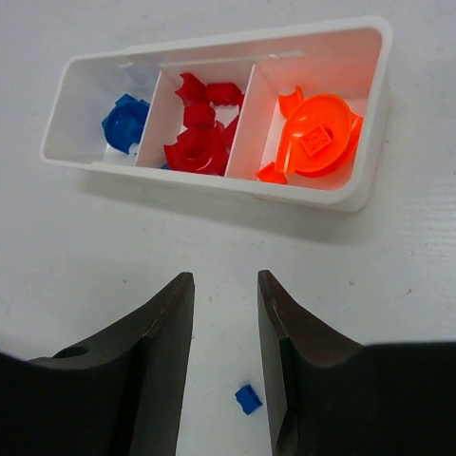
**Question:** If we cropped this photo down to only its right half, would the part of the white three-compartment tray at column 338, row 57 still be in it?
**Answer:** yes

**Question:** Does a rightward nudge carry the white three-compartment tray at column 338, row 57 toward the centre or away from the centre of the image?
**Answer:** away from the centre

